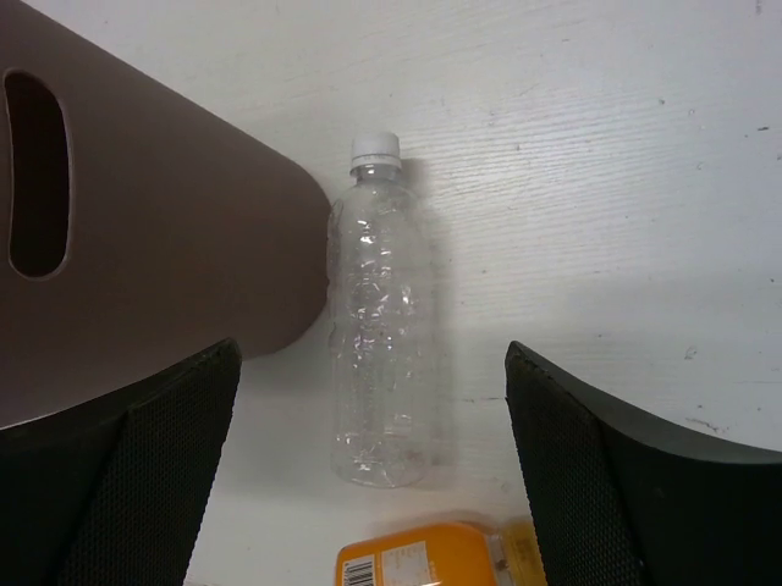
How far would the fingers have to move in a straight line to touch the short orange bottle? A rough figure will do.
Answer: 0.17m
